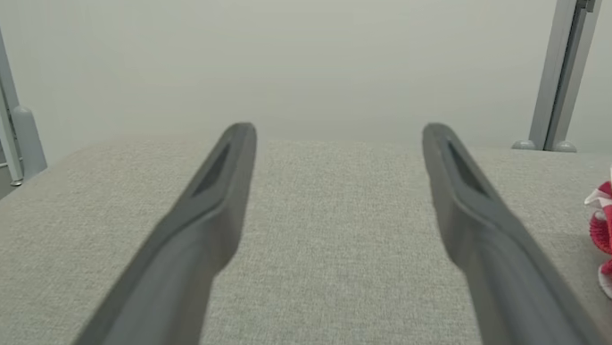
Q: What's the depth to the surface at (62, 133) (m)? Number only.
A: 0.932
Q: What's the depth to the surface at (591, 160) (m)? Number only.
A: 0.438
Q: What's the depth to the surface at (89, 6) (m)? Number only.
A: 0.774
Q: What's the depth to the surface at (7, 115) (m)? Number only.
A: 0.985
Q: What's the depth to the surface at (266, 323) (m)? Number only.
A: 0.277
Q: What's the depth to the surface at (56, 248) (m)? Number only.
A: 0.351
